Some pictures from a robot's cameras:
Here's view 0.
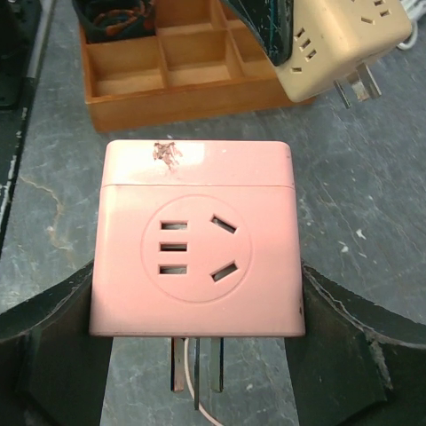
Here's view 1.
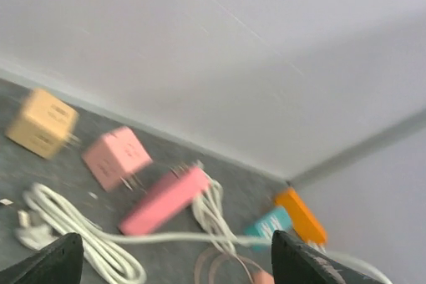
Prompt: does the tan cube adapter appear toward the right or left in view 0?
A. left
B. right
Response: B. right

